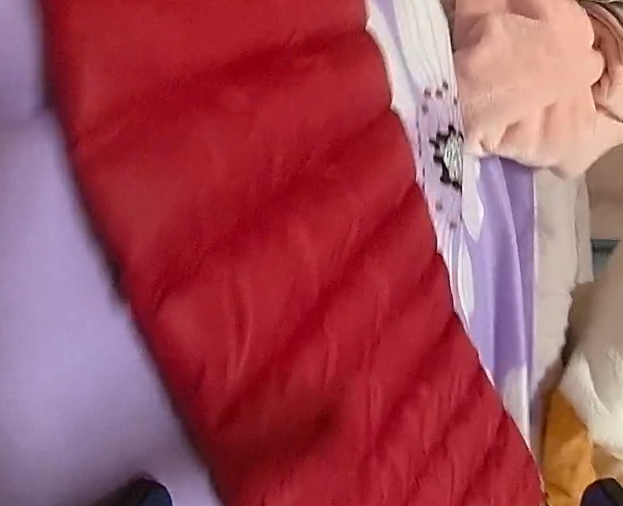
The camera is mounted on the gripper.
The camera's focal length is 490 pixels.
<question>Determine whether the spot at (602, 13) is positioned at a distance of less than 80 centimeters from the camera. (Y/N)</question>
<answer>Y</answer>
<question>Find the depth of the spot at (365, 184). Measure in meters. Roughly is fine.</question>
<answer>That's 0.18 meters.</answer>
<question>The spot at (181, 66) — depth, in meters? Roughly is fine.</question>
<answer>The spot at (181, 66) sits about 0.12 meters away.</answer>
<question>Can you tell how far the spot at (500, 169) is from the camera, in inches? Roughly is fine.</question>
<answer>About 16 inches.</answer>
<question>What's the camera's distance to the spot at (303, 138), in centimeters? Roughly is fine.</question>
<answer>I'd say 16 centimeters.</answer>
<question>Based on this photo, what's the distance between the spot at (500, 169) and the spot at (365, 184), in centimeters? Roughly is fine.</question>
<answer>That's roughly 28 centimeters.</answer>
